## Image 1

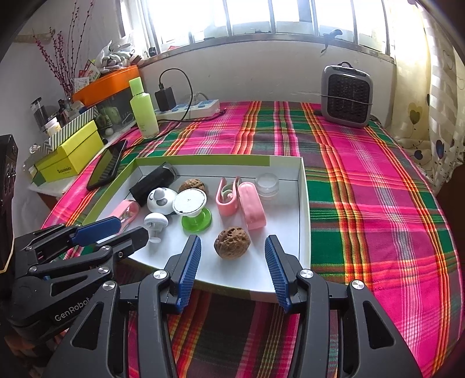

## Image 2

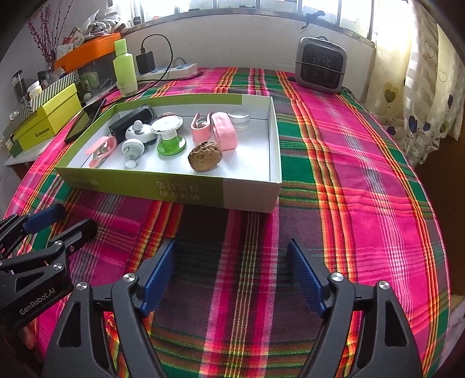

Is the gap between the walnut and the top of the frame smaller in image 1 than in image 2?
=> no
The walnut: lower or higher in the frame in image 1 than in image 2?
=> lower
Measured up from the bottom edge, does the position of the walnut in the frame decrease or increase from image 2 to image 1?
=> decrease
